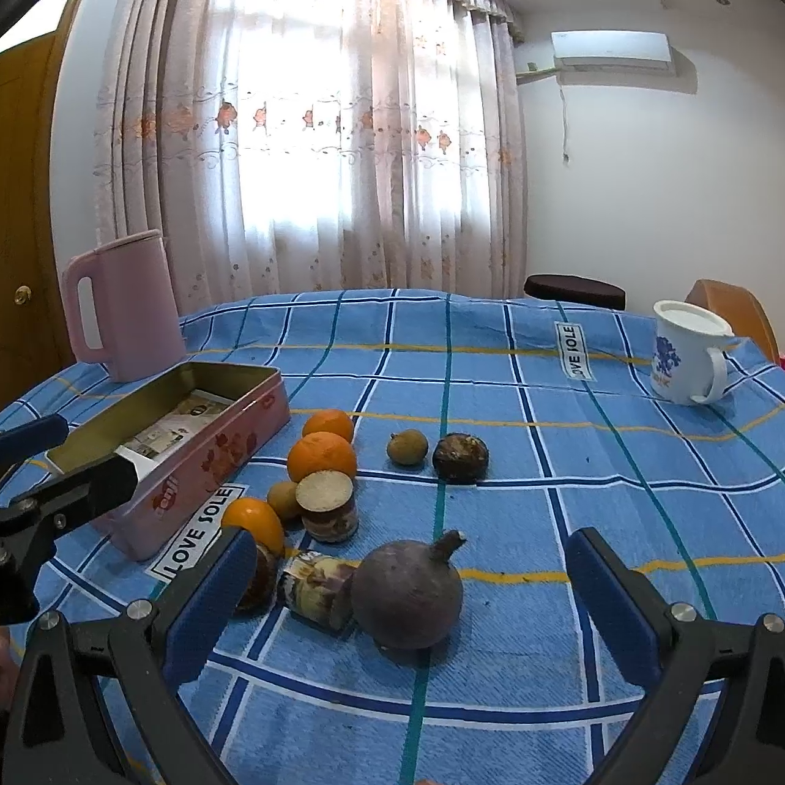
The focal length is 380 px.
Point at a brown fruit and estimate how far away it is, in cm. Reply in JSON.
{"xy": [406, 448], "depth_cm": 26.6}
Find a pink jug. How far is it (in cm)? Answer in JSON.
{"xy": [128, 271], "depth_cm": 39.0}
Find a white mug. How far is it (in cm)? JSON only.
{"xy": [688, 363], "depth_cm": 31.5}
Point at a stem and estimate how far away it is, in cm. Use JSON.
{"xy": [451, 539], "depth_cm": 14.1}
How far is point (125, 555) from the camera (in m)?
0.187
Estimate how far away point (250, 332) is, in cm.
52.0
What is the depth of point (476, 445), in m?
0.256
